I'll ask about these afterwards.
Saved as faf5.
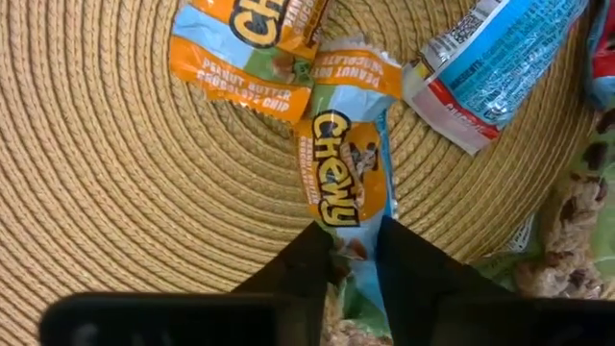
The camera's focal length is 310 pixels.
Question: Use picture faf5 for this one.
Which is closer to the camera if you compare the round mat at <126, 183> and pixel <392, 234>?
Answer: Pixel <392, 234>

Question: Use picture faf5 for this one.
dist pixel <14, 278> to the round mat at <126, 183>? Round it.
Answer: 0.06 m

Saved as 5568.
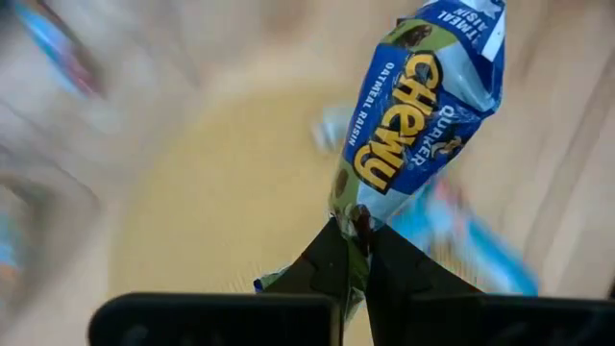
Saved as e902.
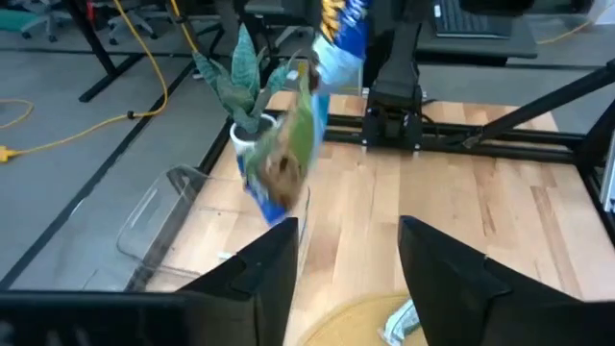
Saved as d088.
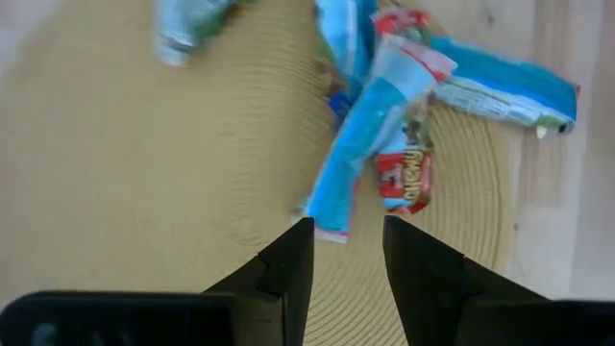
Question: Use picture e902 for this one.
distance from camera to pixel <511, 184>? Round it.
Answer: 0.58 m

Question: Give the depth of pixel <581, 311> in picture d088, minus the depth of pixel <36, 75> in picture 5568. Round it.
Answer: -0.32 m

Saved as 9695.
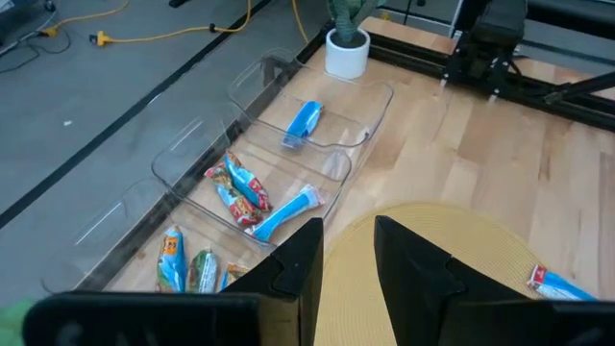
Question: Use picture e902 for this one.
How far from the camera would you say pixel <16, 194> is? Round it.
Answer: 1.83 m

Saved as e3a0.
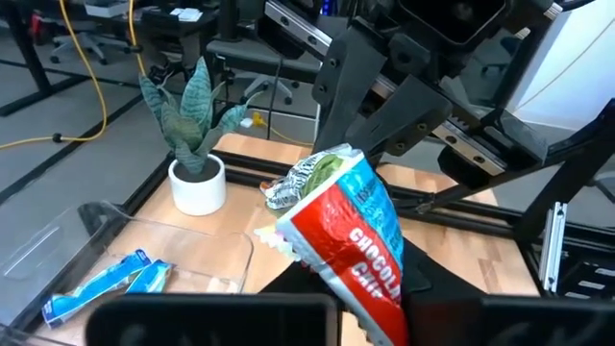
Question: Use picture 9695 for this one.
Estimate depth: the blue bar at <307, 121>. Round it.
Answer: 0.59 m

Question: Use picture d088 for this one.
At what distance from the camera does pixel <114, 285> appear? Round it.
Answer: 0.22 m

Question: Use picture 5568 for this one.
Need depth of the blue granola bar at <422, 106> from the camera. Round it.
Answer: 0.08 m

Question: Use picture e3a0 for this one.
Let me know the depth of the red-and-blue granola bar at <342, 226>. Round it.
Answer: 0.07 m

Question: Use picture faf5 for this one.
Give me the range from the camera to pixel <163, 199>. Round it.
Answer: 0.11 m

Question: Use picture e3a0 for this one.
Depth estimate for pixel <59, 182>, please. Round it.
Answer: 1.73 m

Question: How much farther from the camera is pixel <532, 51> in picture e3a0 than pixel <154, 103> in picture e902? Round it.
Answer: 0.42 m

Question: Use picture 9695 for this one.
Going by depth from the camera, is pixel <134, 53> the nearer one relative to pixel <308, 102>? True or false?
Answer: False

